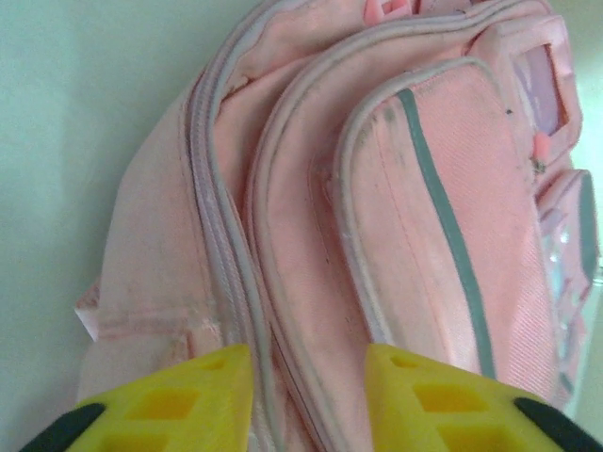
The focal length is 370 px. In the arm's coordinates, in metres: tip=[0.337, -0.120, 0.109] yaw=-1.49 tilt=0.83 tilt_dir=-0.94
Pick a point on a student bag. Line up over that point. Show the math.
Student bag: pixel (311, 217)
Going straight down, the gripper lands at: (264, 344)
Offset right in the image ≈ 0.032 m
Offset up in the image ≈ 0.037 m
Image right, in the arm's axes = (cos(yaw), sin(yaw)) = (cos(-1.49), sin(-1.49)) = (0.081, -0.997)
Image up, in the arm's axes = (-sin(yaw), cos(yaw)) = (0.997, 0.081)
Move = offset right × image right + offset up × image up = 0.032 × (0.081, -0.997) + 0.037 × (0.997, 0.081) = (0.039, -0.029) m
Goal = tip + move = (0.337, -0.120) + (0.039, -0.029) = (0.376, -0.149) m
Length of the move = √(0.039² + (-0.029)²) = 0.049 m
Lined up to begin with (within 0.02 m)? 0.049 ≥ 0.02, so no
